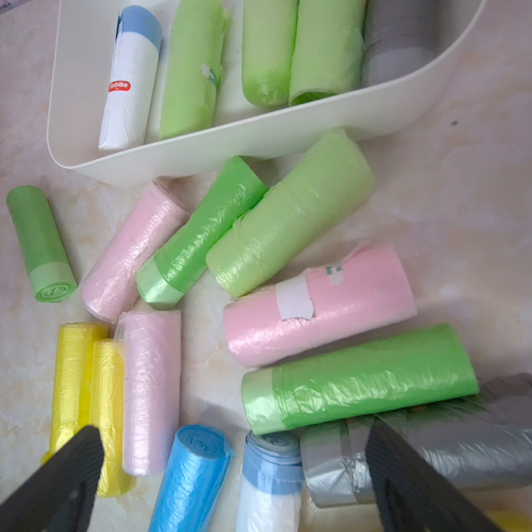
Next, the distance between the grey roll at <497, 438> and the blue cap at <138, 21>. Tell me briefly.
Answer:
It's about 0.433 m.
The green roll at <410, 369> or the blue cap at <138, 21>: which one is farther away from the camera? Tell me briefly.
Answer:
The blue cap.
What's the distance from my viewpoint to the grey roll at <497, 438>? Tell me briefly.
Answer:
I'd estimate 0.164 m.
